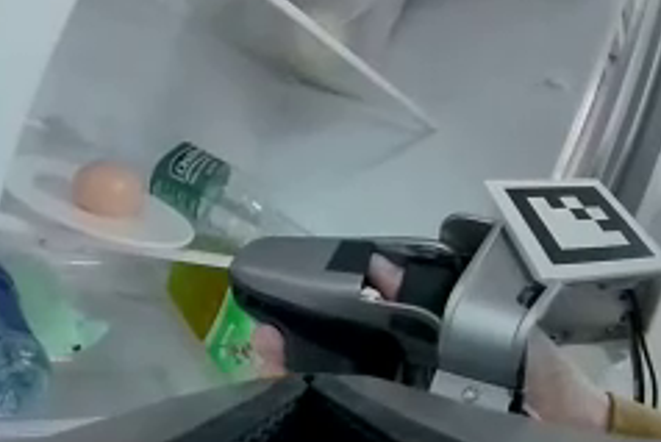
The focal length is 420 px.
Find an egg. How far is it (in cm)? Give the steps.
Pixel: (106, 193)
Edges: (73, 190), (143, 190)
Size in the image = 143 - 73 = 70 px
Physical size ≈ 5.0 cm
Depth = focal length * physical size / size in the image = 420 * 5.0 / 70 = 30.0 cm
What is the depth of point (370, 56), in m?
0.511
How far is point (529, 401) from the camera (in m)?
0.131
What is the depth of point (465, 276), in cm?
13.9
